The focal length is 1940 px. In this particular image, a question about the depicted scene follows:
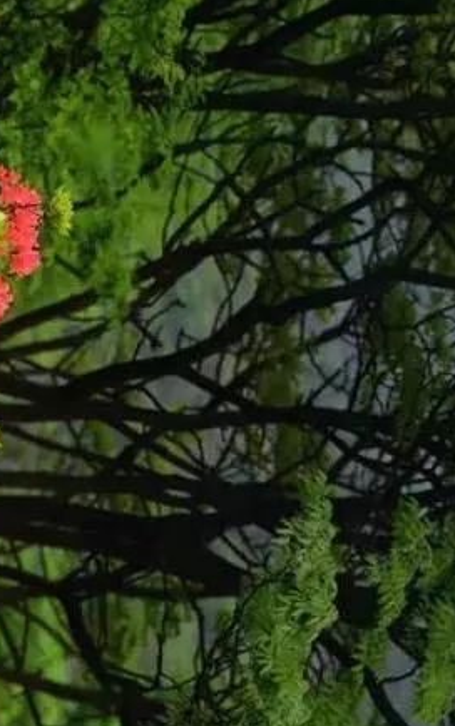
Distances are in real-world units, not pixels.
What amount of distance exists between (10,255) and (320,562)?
1.82 metres

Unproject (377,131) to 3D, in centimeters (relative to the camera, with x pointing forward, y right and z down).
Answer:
(1134, 86, -133)

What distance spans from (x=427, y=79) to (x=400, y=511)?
291cm

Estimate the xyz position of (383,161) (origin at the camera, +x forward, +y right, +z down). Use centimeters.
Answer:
(1185, 94, -121)

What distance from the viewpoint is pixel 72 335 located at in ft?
44.2

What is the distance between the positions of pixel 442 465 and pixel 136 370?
215 cm

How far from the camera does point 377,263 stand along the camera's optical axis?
1087cm

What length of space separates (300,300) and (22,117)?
1.70 metres

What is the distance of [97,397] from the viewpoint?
12.7 m

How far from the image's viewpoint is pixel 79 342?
13067mm

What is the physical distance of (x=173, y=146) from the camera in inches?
429

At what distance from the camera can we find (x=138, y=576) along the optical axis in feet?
38.3

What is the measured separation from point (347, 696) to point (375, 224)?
10.1 ft

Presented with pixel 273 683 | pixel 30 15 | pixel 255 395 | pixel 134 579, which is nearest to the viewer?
pixel 273 683

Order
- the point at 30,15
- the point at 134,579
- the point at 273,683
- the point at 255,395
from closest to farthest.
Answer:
the point at 273,683 < the point at 30,15 < the point at 134,579 < the point at 255,395

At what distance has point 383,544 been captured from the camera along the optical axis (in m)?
9.24

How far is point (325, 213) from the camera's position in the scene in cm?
1119

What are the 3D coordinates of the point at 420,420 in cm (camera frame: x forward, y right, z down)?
(917, 91, 27)

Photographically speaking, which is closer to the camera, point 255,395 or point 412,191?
point 412,191

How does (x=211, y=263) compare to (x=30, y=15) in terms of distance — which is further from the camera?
(x=211, y=263)

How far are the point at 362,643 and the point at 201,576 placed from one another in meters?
1.87

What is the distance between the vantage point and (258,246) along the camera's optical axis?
1096cm
